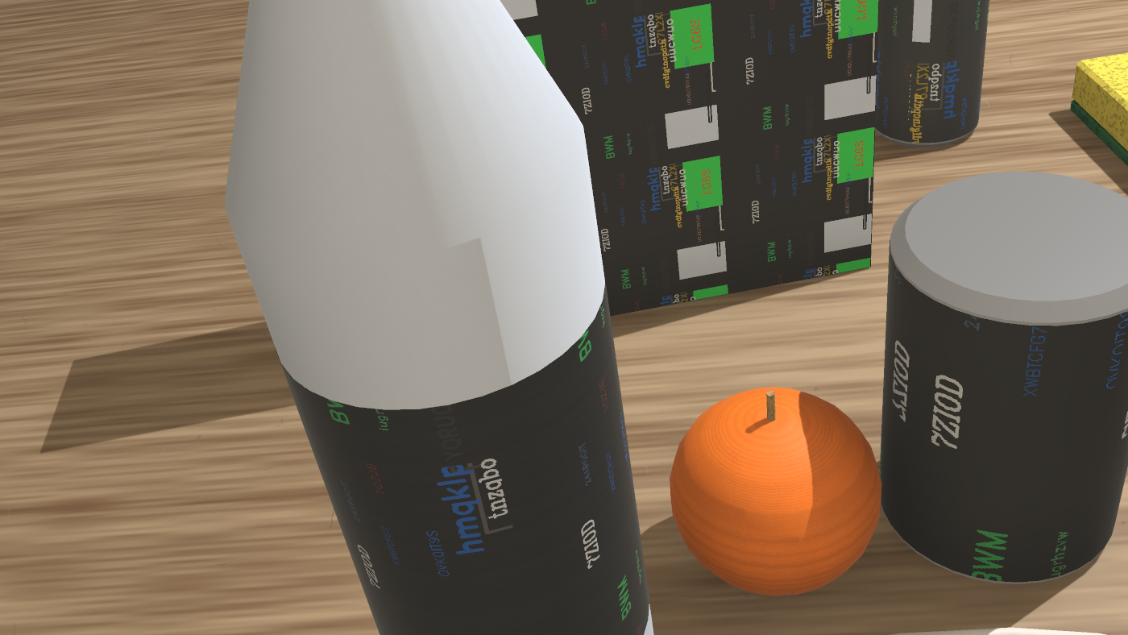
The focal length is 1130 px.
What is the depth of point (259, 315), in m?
0.534
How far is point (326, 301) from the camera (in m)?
0.215
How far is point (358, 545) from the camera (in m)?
0.269
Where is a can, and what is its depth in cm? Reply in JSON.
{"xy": [1007, 375], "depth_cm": 30.4}
